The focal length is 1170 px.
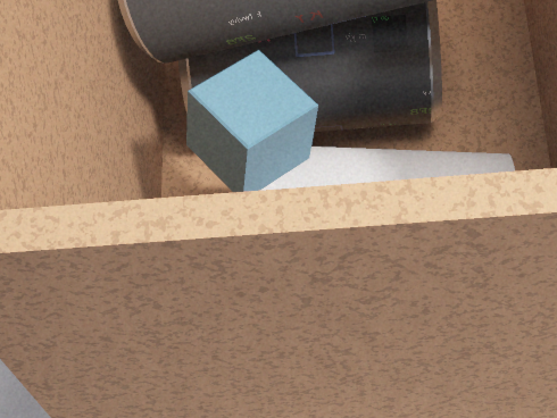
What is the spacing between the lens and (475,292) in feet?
0.997

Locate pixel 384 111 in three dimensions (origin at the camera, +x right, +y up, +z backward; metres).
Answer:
(0.046, 0.042, -0.499)

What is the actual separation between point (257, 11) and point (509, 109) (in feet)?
0.515

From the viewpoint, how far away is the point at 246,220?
0.275 meters

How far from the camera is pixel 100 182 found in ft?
1.380

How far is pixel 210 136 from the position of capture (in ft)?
1.396

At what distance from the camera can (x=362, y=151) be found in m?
0.456

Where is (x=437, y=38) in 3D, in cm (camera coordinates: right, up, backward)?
(6.6, 7.1, -48.1)

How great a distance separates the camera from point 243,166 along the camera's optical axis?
1.367 ft

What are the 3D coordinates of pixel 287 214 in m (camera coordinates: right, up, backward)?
(0.002, -0.001, -0.274)

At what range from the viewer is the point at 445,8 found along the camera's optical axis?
568 millimetres

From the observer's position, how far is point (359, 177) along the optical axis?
44.1 centimetres

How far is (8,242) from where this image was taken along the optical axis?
279 mm
